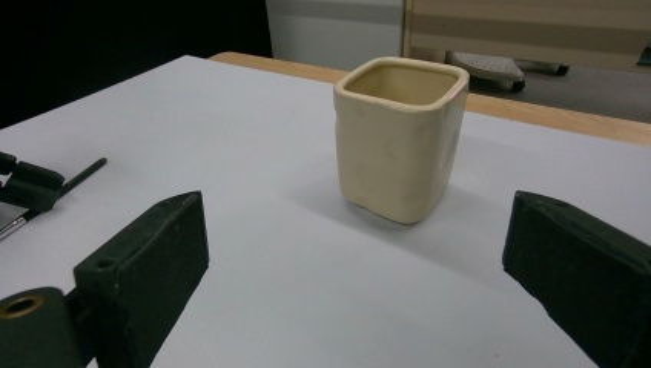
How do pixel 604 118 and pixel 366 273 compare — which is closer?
pixel 366 273

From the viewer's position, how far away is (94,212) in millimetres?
317

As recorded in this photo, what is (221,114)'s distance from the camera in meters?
0.455

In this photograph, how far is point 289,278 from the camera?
242 mm

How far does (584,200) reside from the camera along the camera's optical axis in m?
0.277

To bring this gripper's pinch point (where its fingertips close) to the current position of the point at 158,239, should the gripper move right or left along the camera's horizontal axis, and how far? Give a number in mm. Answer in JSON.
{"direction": "left", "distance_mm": 43}

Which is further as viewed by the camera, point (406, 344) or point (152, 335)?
point (406, 344)

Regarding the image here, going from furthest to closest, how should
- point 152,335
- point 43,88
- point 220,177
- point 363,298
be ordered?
point 43,88 → point 220,177 → point 363,298 → point 152,335

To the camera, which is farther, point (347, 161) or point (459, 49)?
point (459, 49)

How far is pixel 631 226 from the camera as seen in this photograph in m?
0.253

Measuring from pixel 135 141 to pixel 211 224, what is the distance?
0.207 meters

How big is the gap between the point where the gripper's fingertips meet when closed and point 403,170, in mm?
126

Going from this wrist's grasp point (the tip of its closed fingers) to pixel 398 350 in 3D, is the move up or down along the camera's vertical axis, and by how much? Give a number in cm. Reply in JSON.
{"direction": "down", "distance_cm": 9.0}

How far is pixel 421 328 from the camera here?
0.205 m

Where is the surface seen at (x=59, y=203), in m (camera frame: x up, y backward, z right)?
(-0.018, -0.332, -0.266)

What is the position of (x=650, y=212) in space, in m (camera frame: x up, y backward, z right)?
(-0.022, -0.263, 0.258)

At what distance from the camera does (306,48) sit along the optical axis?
1704 mm

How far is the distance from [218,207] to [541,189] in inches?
11.41

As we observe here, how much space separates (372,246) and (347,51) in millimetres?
1513

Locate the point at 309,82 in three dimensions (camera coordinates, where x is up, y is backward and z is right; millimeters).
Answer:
(159, -515, -23)

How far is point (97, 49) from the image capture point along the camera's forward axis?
1.064 meters

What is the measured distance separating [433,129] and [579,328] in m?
0.155

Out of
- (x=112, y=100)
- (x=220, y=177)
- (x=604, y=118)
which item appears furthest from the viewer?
(x=112, y=100)

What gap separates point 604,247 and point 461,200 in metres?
0.232

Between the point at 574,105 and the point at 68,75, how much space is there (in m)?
2.030

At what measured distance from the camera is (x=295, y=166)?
1.139 ft

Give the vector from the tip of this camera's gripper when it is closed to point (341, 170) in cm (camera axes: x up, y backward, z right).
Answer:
(2.0, -16.2, 0.5)
